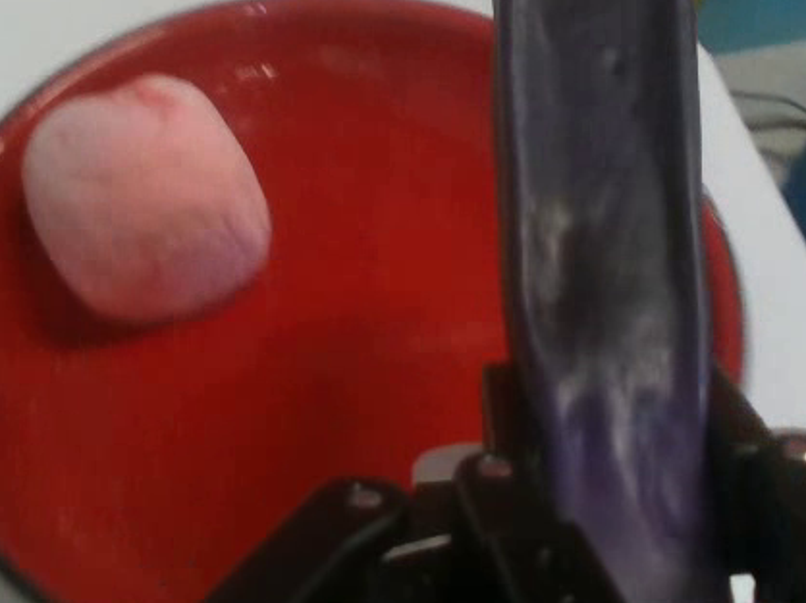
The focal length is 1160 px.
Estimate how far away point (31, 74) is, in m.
0.426
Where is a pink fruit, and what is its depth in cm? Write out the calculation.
Location: (145, 201)
Edge pixels: (96, 95), (195, 312)
Apparent size = √((195 - 96)² + (312 - 95)²) = 239 px
Real size ≈ 7.4 cm
Distance from the camera = focal length × real size / apparent size = 1160 × 7.4 / 239 = 35.9 cm
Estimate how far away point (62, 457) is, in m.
0.338
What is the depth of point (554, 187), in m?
0.179
